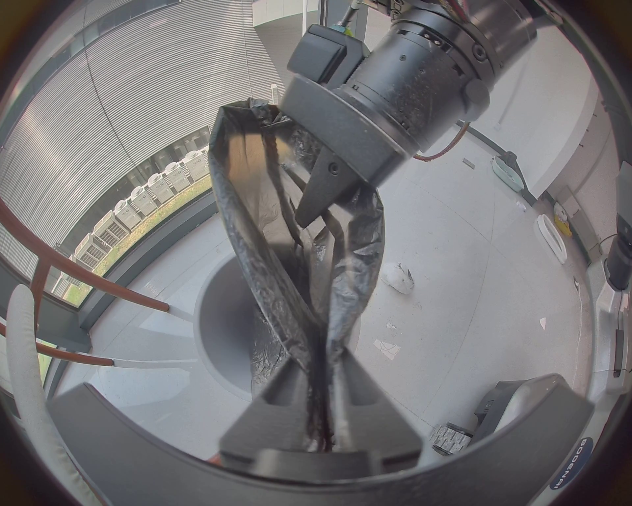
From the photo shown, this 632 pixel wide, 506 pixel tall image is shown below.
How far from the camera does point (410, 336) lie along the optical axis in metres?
0.415

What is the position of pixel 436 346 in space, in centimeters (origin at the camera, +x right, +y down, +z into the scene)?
(35.1, 27.0, 39.7)

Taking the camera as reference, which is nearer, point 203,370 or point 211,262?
point 203,370

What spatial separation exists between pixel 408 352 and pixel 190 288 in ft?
2.191

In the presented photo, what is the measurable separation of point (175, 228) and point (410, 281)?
2.490ft

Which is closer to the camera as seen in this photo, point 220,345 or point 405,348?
point 220,345

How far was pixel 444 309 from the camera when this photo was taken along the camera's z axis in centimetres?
45.1

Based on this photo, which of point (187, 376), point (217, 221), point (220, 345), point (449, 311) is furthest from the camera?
point (217, 221)

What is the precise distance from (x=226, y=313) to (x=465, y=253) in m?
0.817

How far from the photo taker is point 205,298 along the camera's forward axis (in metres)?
0.220

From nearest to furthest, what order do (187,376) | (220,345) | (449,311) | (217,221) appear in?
(220,345), (187,376), (449,311), (217,221)

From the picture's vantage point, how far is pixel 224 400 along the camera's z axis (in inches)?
12.47

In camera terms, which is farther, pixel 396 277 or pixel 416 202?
pixel 416 202

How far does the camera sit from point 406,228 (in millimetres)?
603

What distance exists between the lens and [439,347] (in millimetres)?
396

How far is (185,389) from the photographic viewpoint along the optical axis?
1.029 ft

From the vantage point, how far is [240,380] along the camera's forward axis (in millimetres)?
184

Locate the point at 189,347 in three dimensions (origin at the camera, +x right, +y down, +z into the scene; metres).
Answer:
(-0.350, 0.259, 0.373)

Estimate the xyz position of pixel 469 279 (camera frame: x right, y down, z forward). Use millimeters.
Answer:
(574, 98, 503)

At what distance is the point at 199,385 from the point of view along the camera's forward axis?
1.073 ft

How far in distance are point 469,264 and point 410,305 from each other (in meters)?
0.350

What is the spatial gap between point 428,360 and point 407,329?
11.3 centimetres

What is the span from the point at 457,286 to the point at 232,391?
68.3 cm
